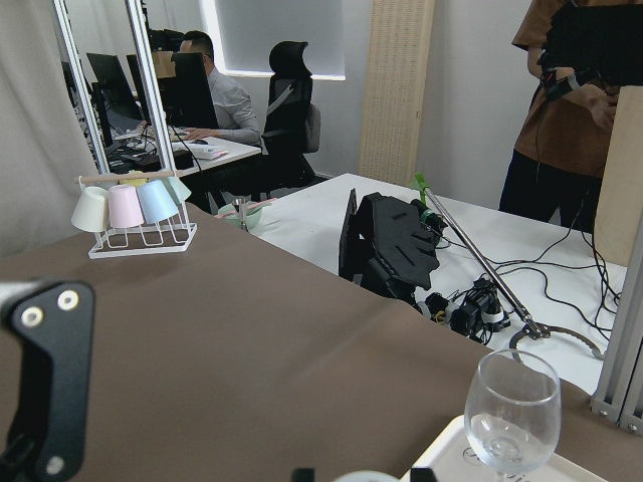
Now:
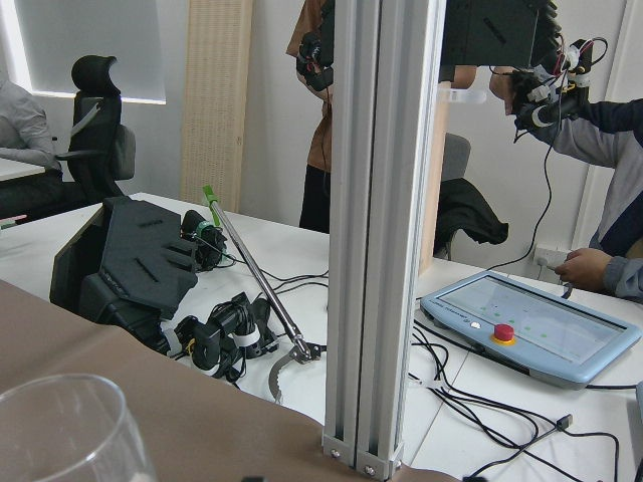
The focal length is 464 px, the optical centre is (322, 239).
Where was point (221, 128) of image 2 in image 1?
[400, 103]
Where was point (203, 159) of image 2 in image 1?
[382, 133]
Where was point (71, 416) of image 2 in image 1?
[511, 371]
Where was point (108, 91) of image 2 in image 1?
[300, 74]
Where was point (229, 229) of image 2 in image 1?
[445, 215]
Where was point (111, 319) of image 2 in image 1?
[387, 293]
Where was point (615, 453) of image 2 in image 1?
out of view
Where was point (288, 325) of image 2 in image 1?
[517, 306]
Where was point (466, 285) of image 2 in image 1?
out of view
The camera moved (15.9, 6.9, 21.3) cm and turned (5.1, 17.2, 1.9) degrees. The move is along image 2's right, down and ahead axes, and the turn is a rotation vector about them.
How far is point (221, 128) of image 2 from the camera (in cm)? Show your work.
In image 1: (400, 103)
Lens distortion: small
Without the rotation = (400, 103) rotated by (-5.1, -17.2, -1.9) degrees = (256, 147)
Parallax in x = 256 − 221 = 35 px
Pixels from centre = 256 − 322 = -66 px
Depth = (focal length × move right − pixels from centre × move ahead) / parallax = (464 × 15.9 − (-66) × 21.3) / 35 = (7377.6 − (-1405.8)) / 35 = 8783.4 / 35 = 251.0 cm
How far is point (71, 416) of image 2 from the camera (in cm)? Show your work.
In image 1: (511, 371)
Lens distortion: small
Without the rotation = (511, 371) rotated by (-5.1, -17.2, -1.9) degrees = (370, 402)
Parallax in x = 370 − 71 = 299 px
Pixels from centre = 370 − 322 = 48 px
Depth = (focal length × move right − pixels from centre × move ahead) / parallax = (464 × 15.9 − 48 × 21.3) / 299 = (7377.6 − 1022.4) / 299 = 6355.2 / 299 = 21.3 cm
